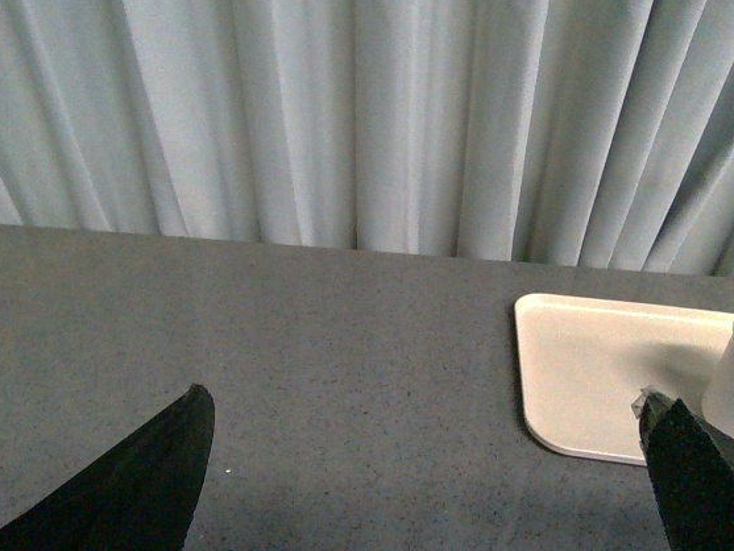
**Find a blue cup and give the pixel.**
I can't answer that: there isn't a blue cup in the photo.

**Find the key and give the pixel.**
There isn't a key in this view.

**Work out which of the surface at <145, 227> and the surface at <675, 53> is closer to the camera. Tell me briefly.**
It's the surface at <675, 53>.

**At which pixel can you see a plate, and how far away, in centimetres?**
<598, 365>, 48.1 centimetres

